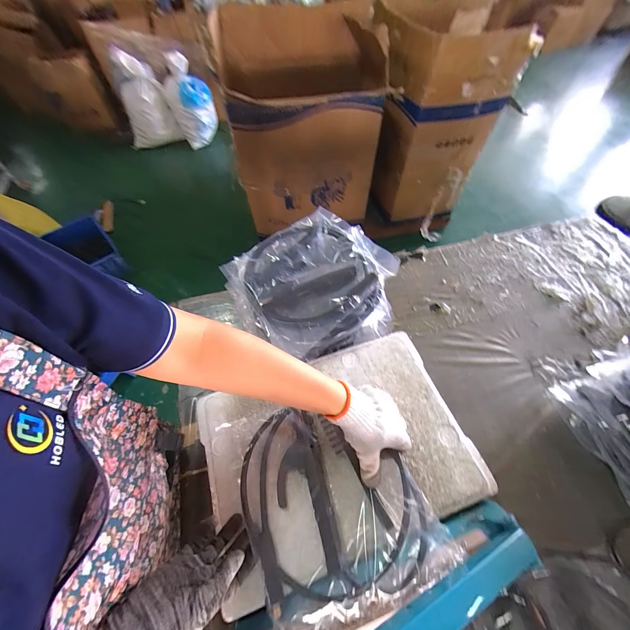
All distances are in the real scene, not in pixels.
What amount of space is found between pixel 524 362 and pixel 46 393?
0.722m

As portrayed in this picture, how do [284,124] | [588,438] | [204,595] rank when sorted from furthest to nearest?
[284,124], [588,438], [204,595]

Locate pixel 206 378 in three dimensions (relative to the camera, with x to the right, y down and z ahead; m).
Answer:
(-0.122, 0.072, 0.305)

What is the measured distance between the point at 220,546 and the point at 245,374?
9.28 inches

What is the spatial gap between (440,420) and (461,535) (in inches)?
5.81

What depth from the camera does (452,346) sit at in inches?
22.90

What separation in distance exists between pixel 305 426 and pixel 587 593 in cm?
44.6

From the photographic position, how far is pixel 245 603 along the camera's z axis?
33.2cm

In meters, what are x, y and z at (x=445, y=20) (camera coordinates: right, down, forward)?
(0.601, -1.354, 1.239)

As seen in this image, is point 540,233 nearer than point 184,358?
No

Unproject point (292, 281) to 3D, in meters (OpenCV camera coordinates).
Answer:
(-0.042, -0.062, 0.496)

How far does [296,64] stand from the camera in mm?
1133

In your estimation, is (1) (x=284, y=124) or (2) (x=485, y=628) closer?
(2) (x=485, y=628)

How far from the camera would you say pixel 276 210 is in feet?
4.930

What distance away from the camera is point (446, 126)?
1139mm

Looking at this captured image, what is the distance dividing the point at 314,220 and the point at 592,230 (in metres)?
0.773

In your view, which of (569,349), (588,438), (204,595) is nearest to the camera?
(204,595)

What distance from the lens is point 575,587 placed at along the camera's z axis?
1.232 ft

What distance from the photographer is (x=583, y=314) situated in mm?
605

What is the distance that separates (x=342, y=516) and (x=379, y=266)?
0.406 m

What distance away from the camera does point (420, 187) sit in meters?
1.391

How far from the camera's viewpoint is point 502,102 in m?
1.075

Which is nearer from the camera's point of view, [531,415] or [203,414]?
[203,414]
